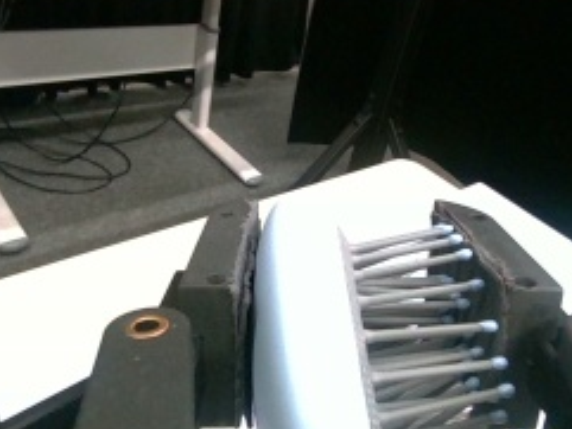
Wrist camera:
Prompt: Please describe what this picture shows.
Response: A light-blue brush with grey bristles is positioned between two black gripper jaws above a white table, with a grey carpet, loose black cables and dark curtains in the background.

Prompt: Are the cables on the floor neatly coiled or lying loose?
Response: Lying loose

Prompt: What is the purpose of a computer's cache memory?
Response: It stores frequently used data so that the processor can access it quickly.

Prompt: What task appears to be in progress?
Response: The gripper appears to be grasping a hairbrush.

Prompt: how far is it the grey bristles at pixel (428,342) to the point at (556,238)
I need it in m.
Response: 0.49 m.

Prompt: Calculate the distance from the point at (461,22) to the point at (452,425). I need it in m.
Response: 1.47 m.

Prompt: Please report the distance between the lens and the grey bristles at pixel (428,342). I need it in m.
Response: 0.09 m.

